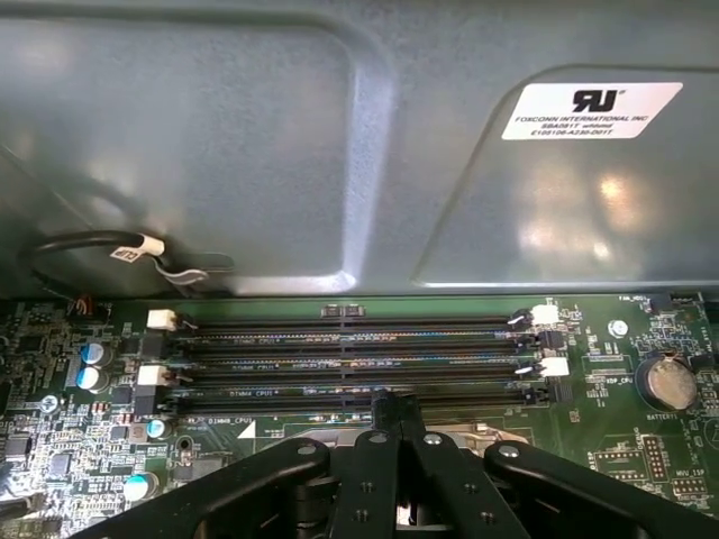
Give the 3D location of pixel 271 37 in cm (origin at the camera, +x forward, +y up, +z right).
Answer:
(7.2, 3.9, -1.5)

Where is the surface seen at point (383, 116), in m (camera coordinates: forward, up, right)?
(0.088, 0.032, 0.005)

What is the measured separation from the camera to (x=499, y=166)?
0.10 m

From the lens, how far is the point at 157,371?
0.503 feet

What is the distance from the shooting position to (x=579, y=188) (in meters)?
0.12

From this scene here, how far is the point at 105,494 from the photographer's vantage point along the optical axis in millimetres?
155

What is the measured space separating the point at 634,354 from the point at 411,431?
0.12 metres

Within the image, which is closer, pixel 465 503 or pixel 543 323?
pixel 465 503

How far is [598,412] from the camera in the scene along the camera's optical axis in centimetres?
17.7

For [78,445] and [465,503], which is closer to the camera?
[465,503]

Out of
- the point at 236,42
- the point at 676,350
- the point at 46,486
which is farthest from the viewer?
the point at 676,350

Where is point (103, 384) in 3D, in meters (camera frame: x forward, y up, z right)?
(0.166, -0.041, -0.097)

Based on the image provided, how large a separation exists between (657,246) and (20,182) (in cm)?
19.4

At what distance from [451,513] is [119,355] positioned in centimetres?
14.4

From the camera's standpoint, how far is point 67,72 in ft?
0.26

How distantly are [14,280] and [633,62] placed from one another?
193 millimetres

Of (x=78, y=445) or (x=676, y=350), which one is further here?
(x=676, y=350)

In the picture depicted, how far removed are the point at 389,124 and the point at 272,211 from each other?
0.05m

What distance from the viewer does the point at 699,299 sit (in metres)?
0.20

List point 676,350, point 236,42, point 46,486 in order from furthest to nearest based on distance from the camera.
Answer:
point 676,350, point 46,486, point 236,42

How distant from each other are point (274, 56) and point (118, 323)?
5.57 inches

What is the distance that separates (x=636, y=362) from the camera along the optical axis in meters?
0.18

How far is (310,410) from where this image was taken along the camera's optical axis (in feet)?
0.56
